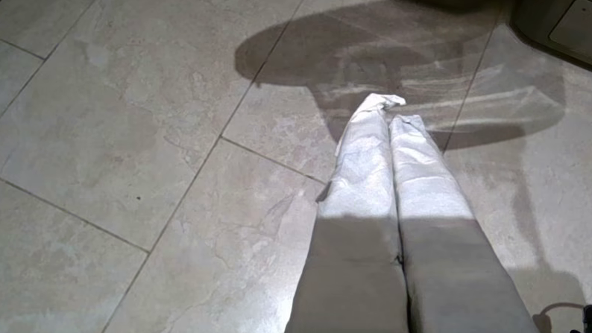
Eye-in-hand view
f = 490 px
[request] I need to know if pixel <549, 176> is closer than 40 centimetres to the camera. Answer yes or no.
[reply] No
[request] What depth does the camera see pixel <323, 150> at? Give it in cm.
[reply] Pixel <323, 150> sits about 77.6 centimetres away.
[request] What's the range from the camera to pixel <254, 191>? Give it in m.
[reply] The camera is 0.759 metres from pixel <254, 191>.
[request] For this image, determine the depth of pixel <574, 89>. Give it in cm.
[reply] 79.1 centimetres from the camera.
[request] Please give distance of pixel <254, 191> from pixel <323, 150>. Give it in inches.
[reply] Close to 5.0 inches.
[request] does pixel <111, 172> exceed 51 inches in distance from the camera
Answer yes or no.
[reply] No
